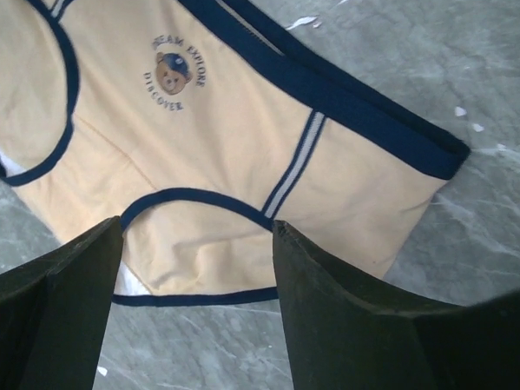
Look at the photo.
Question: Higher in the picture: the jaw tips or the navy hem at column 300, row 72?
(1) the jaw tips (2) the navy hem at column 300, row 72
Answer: 2

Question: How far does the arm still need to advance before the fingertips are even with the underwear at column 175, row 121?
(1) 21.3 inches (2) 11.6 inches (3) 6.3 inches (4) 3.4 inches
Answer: 4

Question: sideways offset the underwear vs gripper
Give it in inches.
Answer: left by 0.6 inches

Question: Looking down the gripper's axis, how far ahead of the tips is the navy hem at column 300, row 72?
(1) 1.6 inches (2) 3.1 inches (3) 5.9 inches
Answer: 2

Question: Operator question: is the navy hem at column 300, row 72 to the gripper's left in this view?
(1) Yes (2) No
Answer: 2

